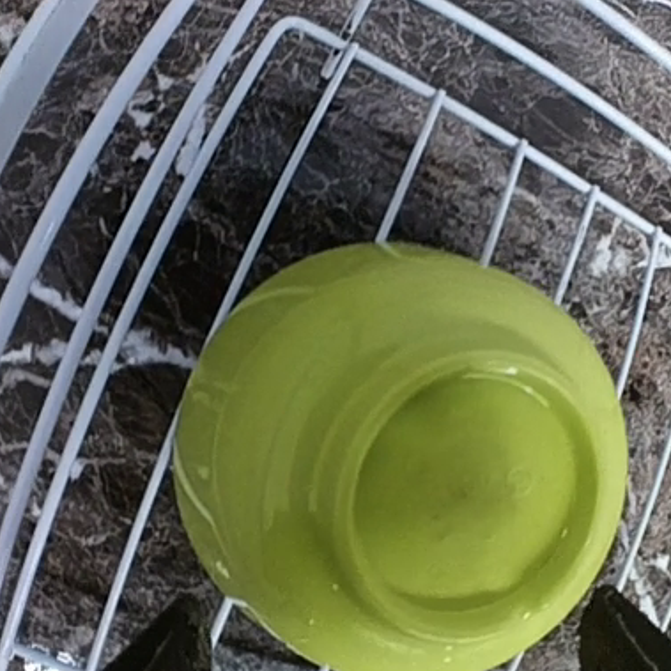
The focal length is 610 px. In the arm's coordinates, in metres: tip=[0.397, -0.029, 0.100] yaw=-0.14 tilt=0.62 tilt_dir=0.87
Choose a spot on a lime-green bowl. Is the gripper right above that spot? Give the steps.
Lime-green bowl: at (401, 455)
Going straight down, the gripper lands at: (385, 612)
Gap right in the image: about 0.004 m
Gap up in the image: about 0.028 m
Image right, in the arm's axes = (cos(yaw), sin(yaw)) = (cos(-0.14), sin(-0.14)) = (0.990, -0.140)
Image up, in the arm's axes = (-sin(yaw), cos(yaw)) = (0.140, 0.990)
Move = gap right * image right + gap up * image up = 0.004 * (0.990, -0.140) + 0.028 * (0.140, 0.990) = (0.008, 0.027) m
Target = tip + move = (0.397, -0.029) + (0.008, 0.027) = (0.405, -0.002) m
Distance to move = sqrt(0.008^2 + 0.027^2) = 0.028 m
Lined up (within 0.02 m)? 0.028 >= 0.02, so no
